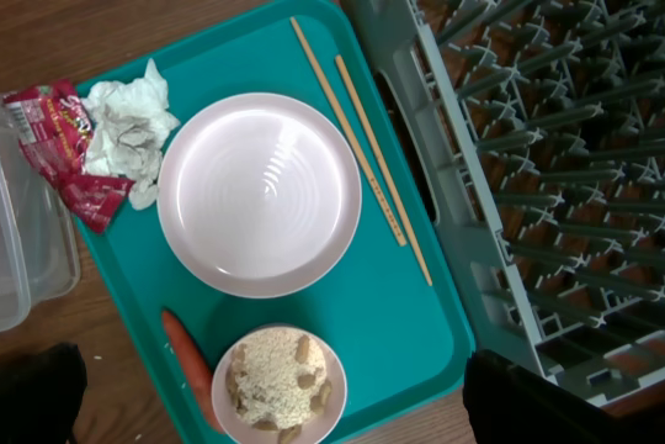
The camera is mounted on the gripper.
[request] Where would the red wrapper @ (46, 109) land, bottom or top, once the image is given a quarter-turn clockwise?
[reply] top
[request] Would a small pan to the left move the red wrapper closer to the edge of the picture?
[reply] no
